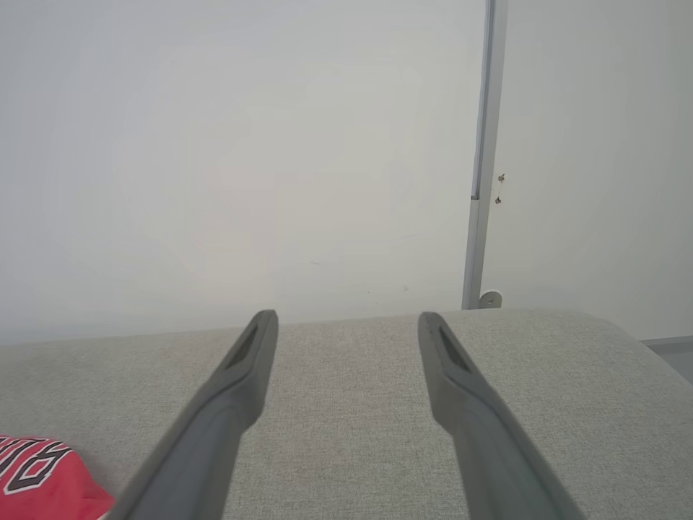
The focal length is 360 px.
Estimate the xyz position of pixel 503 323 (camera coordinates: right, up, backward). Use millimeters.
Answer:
(187, -75, -429)

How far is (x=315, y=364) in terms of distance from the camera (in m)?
0.374

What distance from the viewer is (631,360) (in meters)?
0.361

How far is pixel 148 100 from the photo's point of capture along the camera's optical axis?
1.516 ft

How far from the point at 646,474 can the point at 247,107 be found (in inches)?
21.47

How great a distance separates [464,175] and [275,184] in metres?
0.278

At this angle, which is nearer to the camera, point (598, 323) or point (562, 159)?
point (598, 323)

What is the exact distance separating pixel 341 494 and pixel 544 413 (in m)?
0.181

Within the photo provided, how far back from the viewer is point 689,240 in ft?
2.185

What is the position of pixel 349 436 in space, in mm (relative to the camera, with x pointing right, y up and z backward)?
(3, -142, -289)

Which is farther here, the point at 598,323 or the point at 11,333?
the point at 11,333

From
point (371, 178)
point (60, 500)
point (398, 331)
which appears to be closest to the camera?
point (60, 500)

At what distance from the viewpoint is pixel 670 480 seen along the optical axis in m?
0.242

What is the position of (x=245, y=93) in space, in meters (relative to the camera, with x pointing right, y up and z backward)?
(-0.133, 0.219, -0.467)

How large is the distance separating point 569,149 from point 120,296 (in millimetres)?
770

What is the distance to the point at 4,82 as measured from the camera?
0.439 meters

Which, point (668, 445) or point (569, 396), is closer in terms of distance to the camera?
point (668, 445)

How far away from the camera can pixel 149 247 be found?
0.545m

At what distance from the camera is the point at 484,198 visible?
58.4cm

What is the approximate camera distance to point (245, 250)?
558 mm

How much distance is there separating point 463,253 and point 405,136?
212mm

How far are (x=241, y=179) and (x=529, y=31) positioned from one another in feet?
1.519

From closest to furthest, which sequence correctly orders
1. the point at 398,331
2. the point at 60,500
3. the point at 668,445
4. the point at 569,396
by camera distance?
the point at 60,500
the point at 668,445
the point at 569,396
the point at 398,331
